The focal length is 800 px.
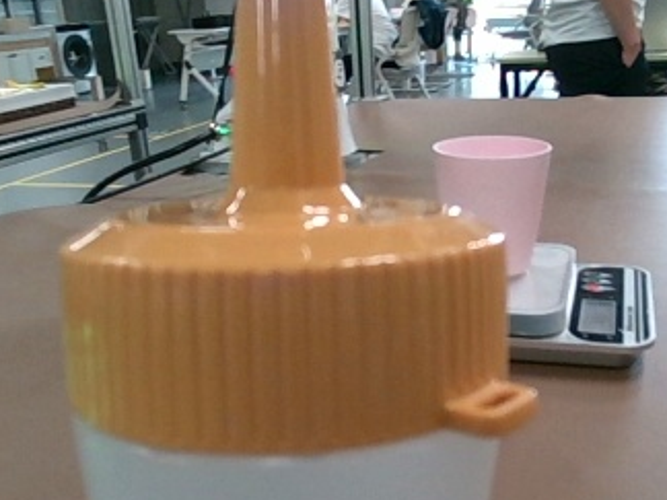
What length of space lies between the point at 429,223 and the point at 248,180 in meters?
0.022

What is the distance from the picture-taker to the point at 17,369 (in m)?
0.529

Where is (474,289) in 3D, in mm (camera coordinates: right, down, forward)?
(15, 4, 81)

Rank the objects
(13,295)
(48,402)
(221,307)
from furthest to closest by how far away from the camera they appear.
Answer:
(13,295) > (48,402) > (221,307)

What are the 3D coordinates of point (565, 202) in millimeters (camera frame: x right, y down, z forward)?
(250, -50, 849)

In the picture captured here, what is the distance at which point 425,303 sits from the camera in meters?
0.077

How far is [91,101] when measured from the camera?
216.2 centimetres

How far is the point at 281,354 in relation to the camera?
74 millimetres

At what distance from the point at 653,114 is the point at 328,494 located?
1.447 m

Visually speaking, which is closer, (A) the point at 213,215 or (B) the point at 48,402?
(A) the point at 213,215

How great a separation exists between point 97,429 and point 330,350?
2.7 cm

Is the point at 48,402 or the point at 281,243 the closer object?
the point at 281,243

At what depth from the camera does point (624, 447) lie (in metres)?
0.387

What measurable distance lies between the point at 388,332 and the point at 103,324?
2.8 centimetres

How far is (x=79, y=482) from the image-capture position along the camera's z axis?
0.396m

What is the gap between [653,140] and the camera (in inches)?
45.43

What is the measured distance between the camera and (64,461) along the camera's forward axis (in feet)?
1.359

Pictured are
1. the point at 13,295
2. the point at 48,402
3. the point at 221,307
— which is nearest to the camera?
the point at 221,307

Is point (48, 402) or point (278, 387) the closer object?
point (278, 387)

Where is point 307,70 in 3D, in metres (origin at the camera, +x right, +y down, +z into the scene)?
(-0.003, -0.020, 0.091)

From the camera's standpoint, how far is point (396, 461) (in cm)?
7.8

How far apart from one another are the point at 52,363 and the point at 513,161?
0.327 m
